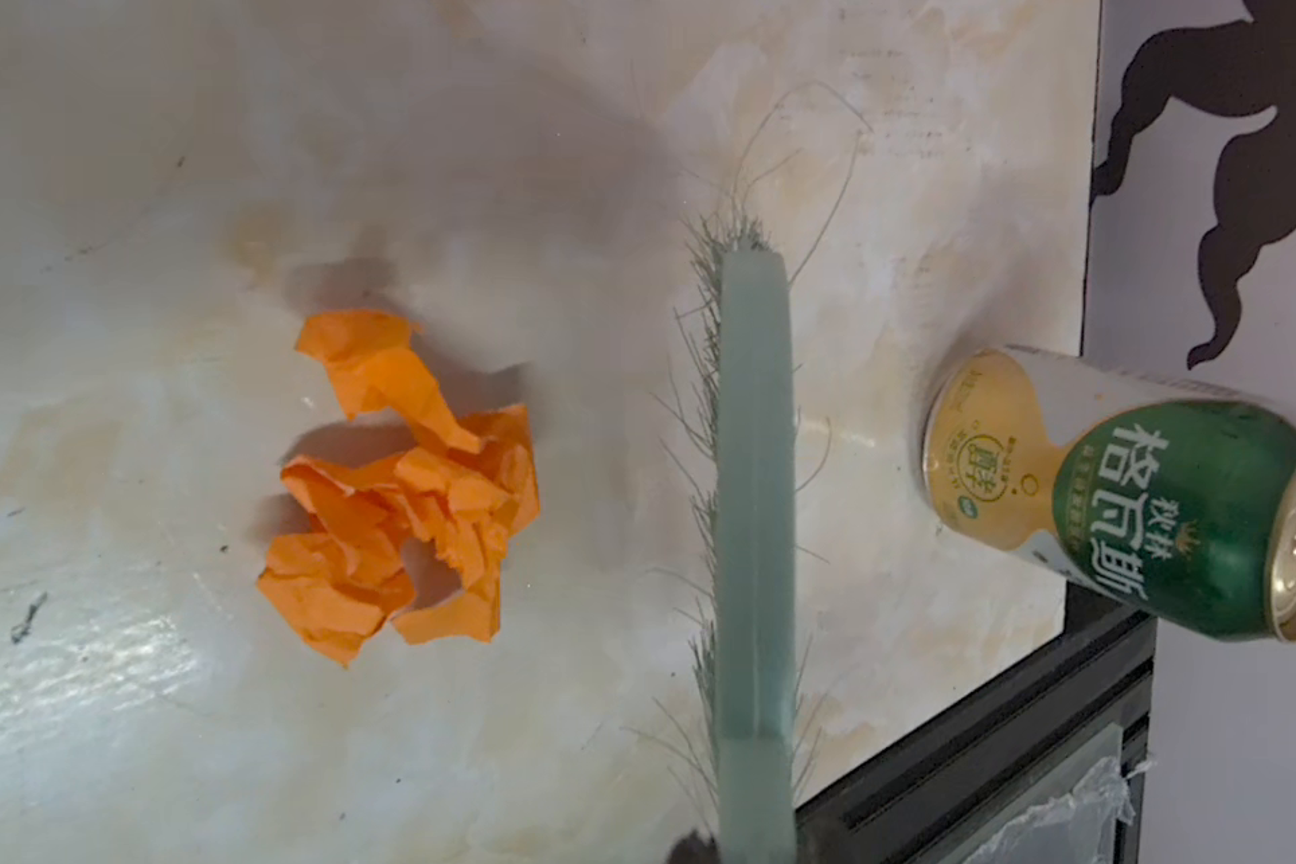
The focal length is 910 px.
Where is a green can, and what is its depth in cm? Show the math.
Location: (1159, 489)
Opposite edges: (1096, 590), (1178, 381)
Apparent span = √((1178 − 1096)² + (590 − 381)²) = 225 px
Real span ≈ 6.0 cm
Distance from the camera = focal length × real span / apparent span = 910 × 6.0 / 225 = 24.3 cm
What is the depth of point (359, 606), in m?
0.179
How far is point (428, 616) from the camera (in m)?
0.190
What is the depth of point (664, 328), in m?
0.236
